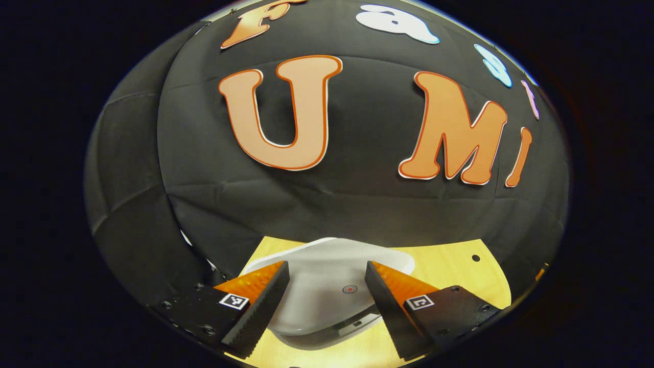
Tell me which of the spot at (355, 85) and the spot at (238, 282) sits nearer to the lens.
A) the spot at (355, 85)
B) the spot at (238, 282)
B)
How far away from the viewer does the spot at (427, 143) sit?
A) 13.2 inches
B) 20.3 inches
A)
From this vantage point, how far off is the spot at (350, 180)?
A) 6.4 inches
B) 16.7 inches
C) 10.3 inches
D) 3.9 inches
B)
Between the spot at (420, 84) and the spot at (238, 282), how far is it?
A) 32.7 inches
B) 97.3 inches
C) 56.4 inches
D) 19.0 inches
D)
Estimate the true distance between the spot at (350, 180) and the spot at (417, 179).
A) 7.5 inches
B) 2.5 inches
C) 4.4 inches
A)
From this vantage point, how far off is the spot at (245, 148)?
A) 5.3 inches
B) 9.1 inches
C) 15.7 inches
C)
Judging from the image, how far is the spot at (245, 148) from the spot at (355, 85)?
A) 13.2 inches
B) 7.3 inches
A)
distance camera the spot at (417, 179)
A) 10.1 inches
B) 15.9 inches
B)
